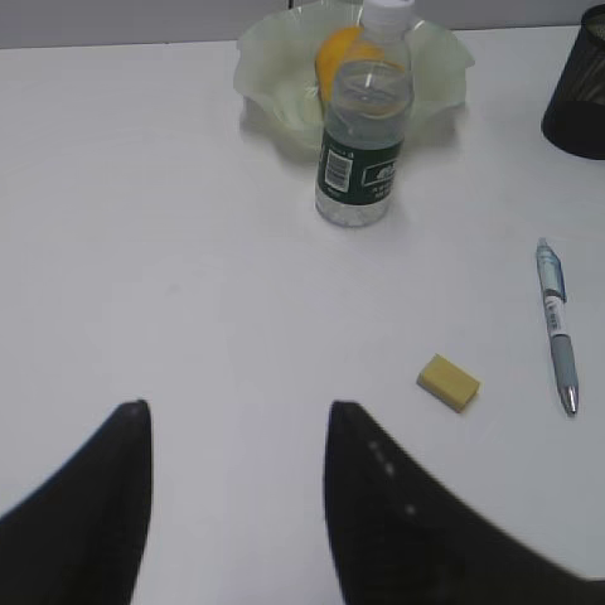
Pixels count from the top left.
Report the horizontal and vertical correction that brings the gripper in line with the bottle. Use a full sentence.
Answer: The offset is 9.3 cm to the right and 4.7 cm up.
The white cap: lateral and vertical shift needed to align the TCP? Use a full sentence.
Answer: 9.4 cm to the right and 8.5 cm up should do it.
I'd like the distance from the camera to the bottle. Tell me briefly.
Answer: 41.1 cm.
hmm, the eraser... left of my hand or right? Tell me briefly.
Answer: Right, judging by the image.
sideways offset the pen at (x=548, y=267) vs gripper
Tell me briefly.
Answer: Roughly 22.8 cm to the right.
